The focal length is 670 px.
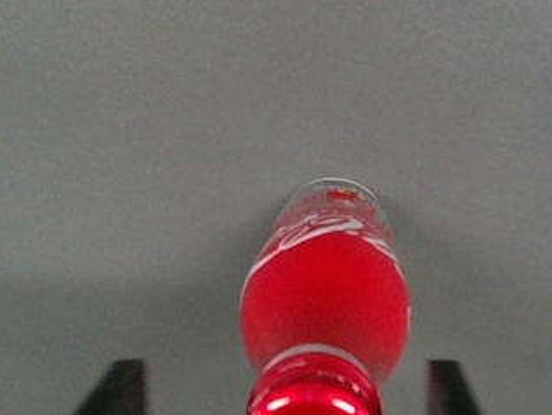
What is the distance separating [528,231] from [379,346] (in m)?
0.164

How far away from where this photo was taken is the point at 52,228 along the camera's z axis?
12.65 inches

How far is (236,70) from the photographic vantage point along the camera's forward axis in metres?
0.302

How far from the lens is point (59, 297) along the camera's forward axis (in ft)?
1.074

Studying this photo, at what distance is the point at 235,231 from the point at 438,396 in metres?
0.190

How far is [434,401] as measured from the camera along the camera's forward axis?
0.139 metres

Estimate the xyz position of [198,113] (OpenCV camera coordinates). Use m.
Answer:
(-0.035, -0.043, 0.306)

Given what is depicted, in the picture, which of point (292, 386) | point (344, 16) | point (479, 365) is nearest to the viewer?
point (292, 386)

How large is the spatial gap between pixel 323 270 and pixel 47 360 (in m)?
0.202

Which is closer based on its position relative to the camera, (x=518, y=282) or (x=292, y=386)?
(x=292, y=386)

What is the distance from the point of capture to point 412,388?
0.323 metres

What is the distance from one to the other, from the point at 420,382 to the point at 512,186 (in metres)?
0.103

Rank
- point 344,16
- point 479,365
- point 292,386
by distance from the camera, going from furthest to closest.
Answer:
point 479,365
point 344,16
point 292,386

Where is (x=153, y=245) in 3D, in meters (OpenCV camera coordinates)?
(-0.057, 0.017, 0.319)

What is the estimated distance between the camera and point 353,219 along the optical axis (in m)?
0.227

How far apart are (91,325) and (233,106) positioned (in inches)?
4.91

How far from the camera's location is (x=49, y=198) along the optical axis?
0.319 meters

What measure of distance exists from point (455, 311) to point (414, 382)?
40 mm

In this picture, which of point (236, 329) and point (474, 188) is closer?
point (474, 188)

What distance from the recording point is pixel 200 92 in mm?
305

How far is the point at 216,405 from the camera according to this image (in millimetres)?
331

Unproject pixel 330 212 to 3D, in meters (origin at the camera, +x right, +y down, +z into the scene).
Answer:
(0.019, 0.002, 0.231)
